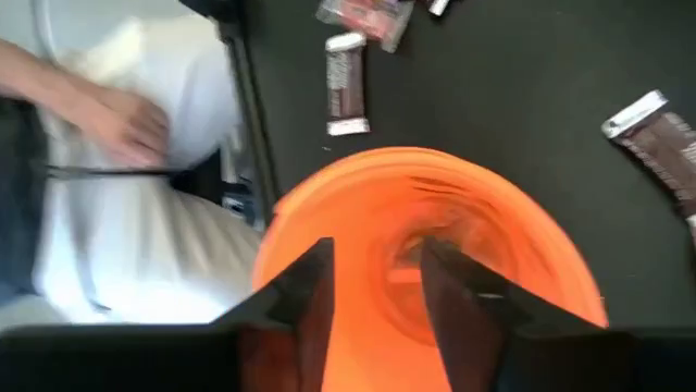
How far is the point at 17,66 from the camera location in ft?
1.54

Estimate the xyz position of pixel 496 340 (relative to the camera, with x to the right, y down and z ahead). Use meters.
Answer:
(0.028, 0.027, 0.064)

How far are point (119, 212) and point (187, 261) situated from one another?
128 millimetres

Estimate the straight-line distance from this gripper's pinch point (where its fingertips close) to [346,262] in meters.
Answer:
0.09

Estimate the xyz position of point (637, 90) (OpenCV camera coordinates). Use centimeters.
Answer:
(17.5, -6.3, 21.0)

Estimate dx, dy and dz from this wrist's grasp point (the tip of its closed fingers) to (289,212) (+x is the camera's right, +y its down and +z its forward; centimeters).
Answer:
(-3.7, -1.0, 5.7)

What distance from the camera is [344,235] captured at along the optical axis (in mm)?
184

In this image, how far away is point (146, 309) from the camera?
22.16 inches

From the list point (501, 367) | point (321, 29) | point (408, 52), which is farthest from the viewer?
point (321, 29)

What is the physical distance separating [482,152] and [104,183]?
0.55 meters

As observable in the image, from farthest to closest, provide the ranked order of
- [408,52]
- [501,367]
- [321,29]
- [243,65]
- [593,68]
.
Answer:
[243,65], [321,29], [408,52], [593,68], [501,367]

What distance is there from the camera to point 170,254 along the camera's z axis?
0.56 meters

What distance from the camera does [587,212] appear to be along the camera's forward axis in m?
0.22

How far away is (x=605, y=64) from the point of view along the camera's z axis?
0.22 meters

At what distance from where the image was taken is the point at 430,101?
25.8 centimetres

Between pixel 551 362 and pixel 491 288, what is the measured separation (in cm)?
2.1

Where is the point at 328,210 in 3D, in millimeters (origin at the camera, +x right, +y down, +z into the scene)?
(-9, 7, 173)

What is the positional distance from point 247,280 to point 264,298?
57.8cm

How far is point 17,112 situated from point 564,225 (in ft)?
2.30

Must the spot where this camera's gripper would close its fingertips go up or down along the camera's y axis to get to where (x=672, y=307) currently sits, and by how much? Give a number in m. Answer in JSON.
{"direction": "down", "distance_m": 0.047}

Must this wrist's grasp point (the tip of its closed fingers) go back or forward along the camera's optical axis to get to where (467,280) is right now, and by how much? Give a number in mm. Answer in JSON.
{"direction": "back", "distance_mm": 33}

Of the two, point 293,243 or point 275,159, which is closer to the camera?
point 293,243

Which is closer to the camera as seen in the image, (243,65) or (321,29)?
(321,29)

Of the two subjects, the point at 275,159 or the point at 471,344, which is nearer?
the point at 471,344

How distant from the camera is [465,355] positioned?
3.06 inches

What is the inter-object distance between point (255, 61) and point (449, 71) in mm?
174

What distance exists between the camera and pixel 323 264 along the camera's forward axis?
8.3 centimetres
